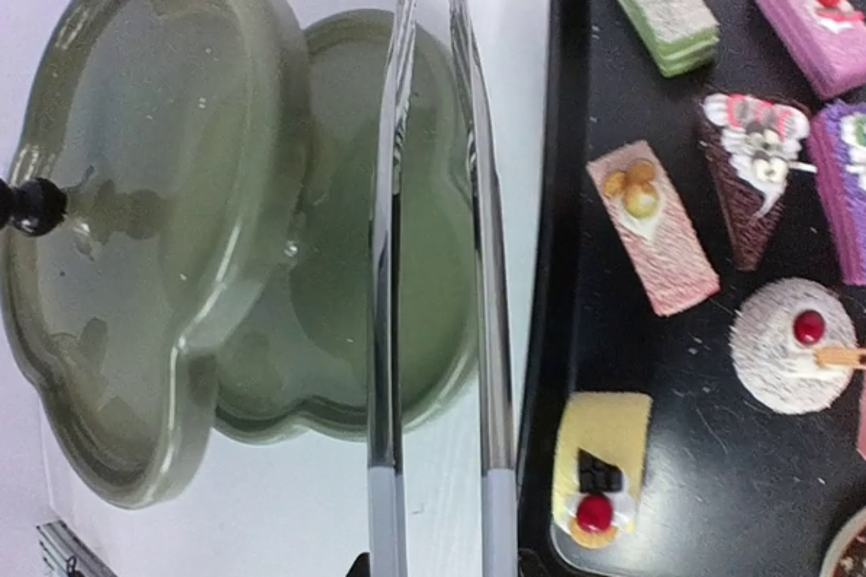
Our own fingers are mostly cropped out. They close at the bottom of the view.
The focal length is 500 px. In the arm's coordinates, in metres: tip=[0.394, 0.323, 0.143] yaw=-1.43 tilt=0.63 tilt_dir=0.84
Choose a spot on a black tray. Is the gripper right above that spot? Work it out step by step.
Black tray: pixel (753, 487)
Spot straight below the gripper: (448, 575)
Gap right in the picture ≈ 0.084 m
Gap up in the picture ≈ -0.024 m, after correcting for the viewing angle (in raw pixels, the point is above the landing spot)
Picture right, in the arm's axes = (cos(yaw), sin(yaw)) = (cos(-1.43), sin(-1.43)) = (0.140, -0.990)
Picture up, in the arm's axes = (-sin(yaw), cos(yaw)) = (0.990, 0.140)
Move = gap right × picture right + gap up × picture up = 0.084 × (0.140, -0.990) + (-0.024) × (0.990, 0.140) = (-0.012, -0.087) m
Goal = tip + move = (0.394, 0.323) + (-0.012, -0.087) = (0.382, 0.236) m
Length of the move = √((-0.012)² + (-0.087)²) = 0.088 m
Lined up (within 0.02 m)? 0.088 ≥ 0.02, so no
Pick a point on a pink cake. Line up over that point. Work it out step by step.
Pink cake: pixel (637, 190)
Spot straight below the gripper: (448, 575)
Gap right in the picture ≈ 0.032 m
Gap up in the picture ≈ 0.097 m
Picture right, in the arm's axes = (cos(yaw), sin(yaw)) = (cos(-1.43), sin(-1.43)) = (0.140, -0.990)
Picture up, in the arm's axes = (-sin(yaw), cos(yaw)) = (0.990, 0.140)
Move = gap right × picture right + gap up × picture up = 0.032 × (0.140, -0.990) + 0.097 × (0.990, 0.140) = (0.101, -0.018) m
Goal = tip + move = (0.394, 0.323) + (0.101, -0.018) = (0.495, 0.305) m
Length of the move = √(0.101² + (-0.018)²) = 0.103 m
Already lined up (within 0.02 m)? 0.103 ≥ 0.02, so no
